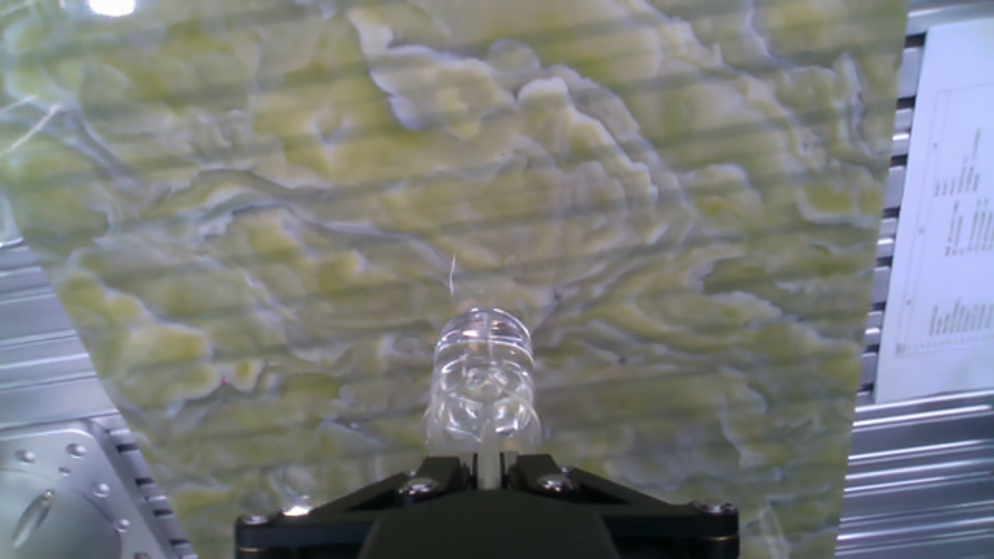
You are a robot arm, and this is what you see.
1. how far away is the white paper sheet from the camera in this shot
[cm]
Approximately 54.2 cm
